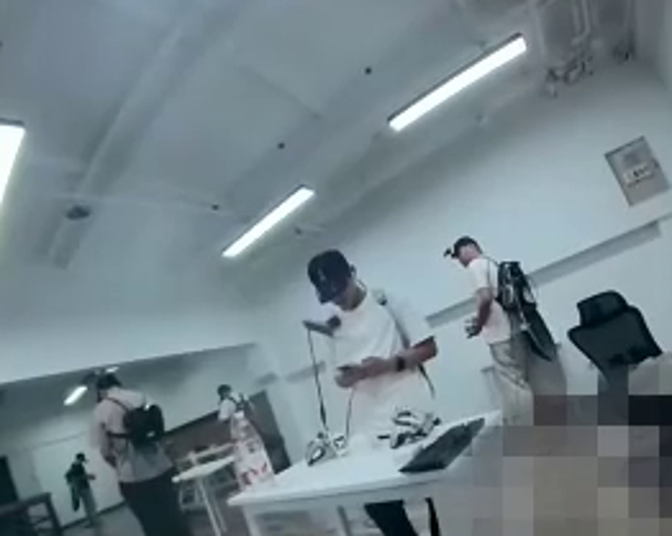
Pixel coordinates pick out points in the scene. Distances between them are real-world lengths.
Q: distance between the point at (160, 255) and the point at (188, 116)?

244 cm

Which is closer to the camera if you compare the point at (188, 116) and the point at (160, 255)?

the point at (188, 116)

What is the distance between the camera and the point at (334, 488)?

108 cm

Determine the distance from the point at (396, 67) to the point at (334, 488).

398 cm

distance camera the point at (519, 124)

484 cm

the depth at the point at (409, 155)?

520 cm

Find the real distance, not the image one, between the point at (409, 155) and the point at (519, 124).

137 cm

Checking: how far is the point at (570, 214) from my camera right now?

451 cm

